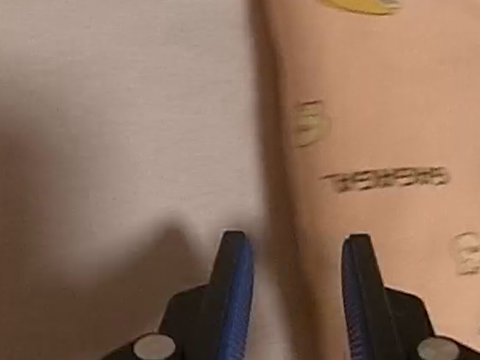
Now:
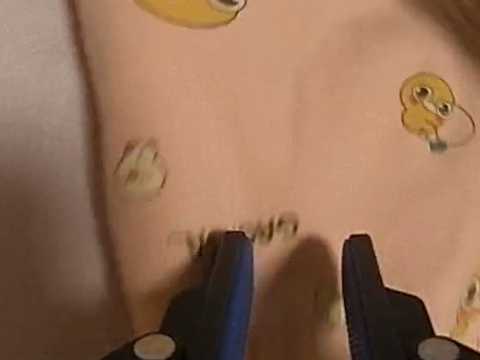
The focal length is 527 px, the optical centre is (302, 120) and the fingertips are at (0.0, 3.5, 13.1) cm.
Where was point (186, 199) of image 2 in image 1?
[343, 152]
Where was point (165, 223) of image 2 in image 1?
[325, 168]
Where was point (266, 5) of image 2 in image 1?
[411, 10]
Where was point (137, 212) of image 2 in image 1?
[305, 157]
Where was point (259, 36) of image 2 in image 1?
[404, 39]
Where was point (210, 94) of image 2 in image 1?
[365, 78]
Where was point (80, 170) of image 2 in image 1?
[256, 122]
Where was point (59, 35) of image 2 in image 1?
[244, 8]
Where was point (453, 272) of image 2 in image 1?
out of view
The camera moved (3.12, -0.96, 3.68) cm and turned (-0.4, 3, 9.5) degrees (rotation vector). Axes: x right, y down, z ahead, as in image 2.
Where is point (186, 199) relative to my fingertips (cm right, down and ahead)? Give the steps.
Same point in image 1: (343, 152)
Lens distortion: small
Without the rotation = (343, 152) rotated by (0.4, -3, -9.5) degrees = (320, 143)
Parallax in x = 320 - 186 = 134 px
Pixels from centre = 320 - 302 = 18 px
Depth = (focal length * move right - pixels from centre * move ahead) / parallax = (527 * 3.12 - 18 * 3.68) / 134 = (1644.24 - 66.24) / 134 = 1578 / 134 = 11.8 cm
Right of the camera = (x - centre x) * depth / focal length = (186 - 302) * 11.8 / 527 = -2.6 cm
Down from the camera = (y - centre y) * depth / focal length = (199 - 120) * 11.8 / 527 = 1.8 cm
Offset = (right, down, depth) - fingertips = (-2.6, 1.8, 11.8) - (0.0, 3.5, 13.1) = (-2.6, -1.7, -1.3) cm
Between the fingers? no
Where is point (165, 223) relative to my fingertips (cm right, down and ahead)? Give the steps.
Same point in image 1: (325, 168)
Lens distortion: small
Without the rotation = (325, 168) rotated by (0.4, -3, -9.5) degrees = (305, 162)
Parallax in x = 305 - 165 = 140 px
Pixels from centre = 305 - 302 = 3 px
Depth = (focal length * move right - pixels from centre * move ahead) / parallax = (527 * 3.12 - 3 * 3.68) / 140 = (1644.24 - 11.04) / 140 = 1633.2 / 140 = 11.7 cm
Right of the camera ~ -3.1 cm
Down from the camera ~ 2.4 cm
Offset = (right, down, depth) - fingertips = (-3.1, 2.4, 11.7) - (0.0, 3.5, 13.1) = (-3.1, -1.1, -1.4) cm
Between the fingers? maybe
